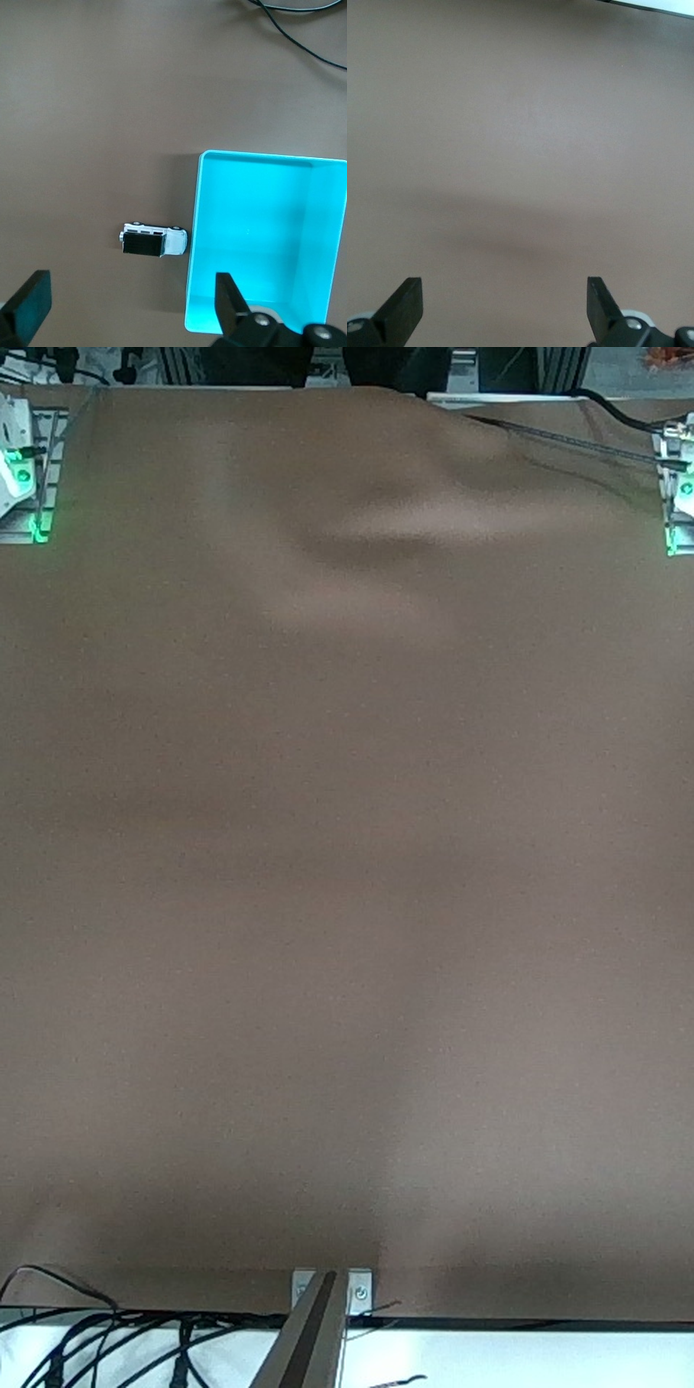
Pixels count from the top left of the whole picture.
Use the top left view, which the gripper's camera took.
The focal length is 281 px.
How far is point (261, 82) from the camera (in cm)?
52.4
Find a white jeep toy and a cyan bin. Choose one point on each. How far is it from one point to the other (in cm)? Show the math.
White jeep toy: pixel (153, 242), depth ≈ 52.4 cm
Cyan bin: pixel (268, 232), depth ≈ 56.3 cm
Difference across the image ≈ 23.1 cm
Depth difference = 56.3 − 52.4 = 3.9 cm
Straight-line distance = √(difference across the image² + depth difference²) = √(23.1² + 3.9²) = 23.4 cm
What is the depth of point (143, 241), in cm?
52.5
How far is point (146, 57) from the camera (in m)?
0.525
